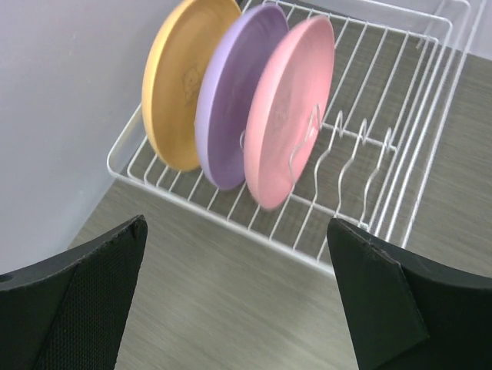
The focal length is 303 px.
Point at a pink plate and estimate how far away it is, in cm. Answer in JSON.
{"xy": [288, 115], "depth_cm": 31.9}
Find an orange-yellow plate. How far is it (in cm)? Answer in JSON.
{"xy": [181, 85], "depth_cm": 30.7}
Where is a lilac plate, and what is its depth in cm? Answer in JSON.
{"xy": [230, 92], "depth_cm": 27.4}
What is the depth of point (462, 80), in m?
0.43
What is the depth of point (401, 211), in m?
0.38
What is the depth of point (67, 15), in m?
0.30
